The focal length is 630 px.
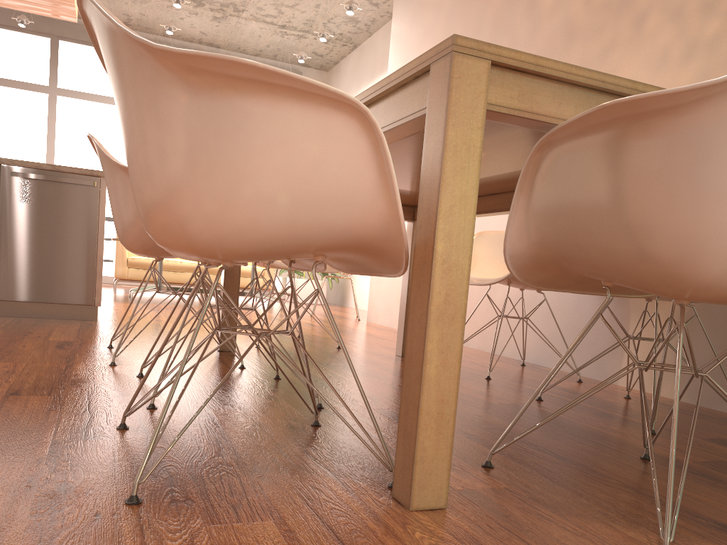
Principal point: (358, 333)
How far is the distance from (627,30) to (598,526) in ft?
8.88

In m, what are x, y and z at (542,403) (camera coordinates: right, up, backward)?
(0.67, -0.26, -2.28)

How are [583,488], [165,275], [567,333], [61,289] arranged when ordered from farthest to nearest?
[165,275]
[61,289]
[567,333]
[583,488]

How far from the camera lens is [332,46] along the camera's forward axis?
27.2 feet

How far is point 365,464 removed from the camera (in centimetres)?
136

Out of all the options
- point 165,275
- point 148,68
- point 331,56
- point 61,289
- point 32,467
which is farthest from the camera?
point 331,56

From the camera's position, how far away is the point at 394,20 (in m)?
5.45

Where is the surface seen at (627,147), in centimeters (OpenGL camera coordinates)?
(45, 31, -105)

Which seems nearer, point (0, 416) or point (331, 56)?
point (0, 416)

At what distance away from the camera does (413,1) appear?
5.12 m

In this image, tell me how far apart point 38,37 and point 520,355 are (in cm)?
773

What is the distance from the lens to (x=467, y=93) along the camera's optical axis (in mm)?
1049

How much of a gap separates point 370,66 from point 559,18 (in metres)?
4.74

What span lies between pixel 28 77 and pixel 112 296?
12.5ft

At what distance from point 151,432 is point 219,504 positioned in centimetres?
48

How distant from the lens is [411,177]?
7.61ft

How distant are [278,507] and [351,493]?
6.2 inches

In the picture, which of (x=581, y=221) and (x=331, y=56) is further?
(x=331, y=56)

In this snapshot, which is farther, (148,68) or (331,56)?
(331,56)

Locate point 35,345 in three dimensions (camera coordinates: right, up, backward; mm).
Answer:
(-1356, -53, -2630)

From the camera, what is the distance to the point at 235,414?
171 centimetres

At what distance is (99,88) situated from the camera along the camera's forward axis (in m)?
8.24

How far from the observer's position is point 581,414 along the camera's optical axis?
2.14 m
